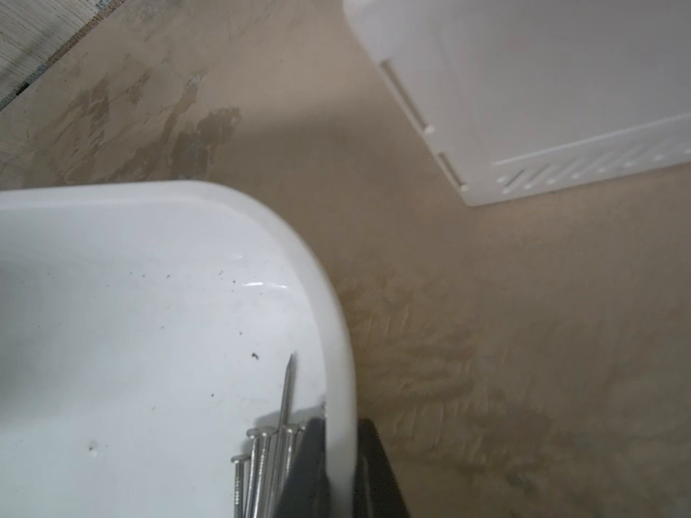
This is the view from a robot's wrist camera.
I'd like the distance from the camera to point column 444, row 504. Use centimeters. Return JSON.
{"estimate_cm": 11.8}
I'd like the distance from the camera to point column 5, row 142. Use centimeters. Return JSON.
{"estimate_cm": 42.8}
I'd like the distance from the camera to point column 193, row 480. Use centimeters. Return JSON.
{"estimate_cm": 14.5}
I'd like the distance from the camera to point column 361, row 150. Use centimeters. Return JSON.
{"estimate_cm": 16.0}
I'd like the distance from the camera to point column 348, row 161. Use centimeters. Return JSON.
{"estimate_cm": 16.2}
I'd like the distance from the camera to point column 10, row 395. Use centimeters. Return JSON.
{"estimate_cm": 17.0}
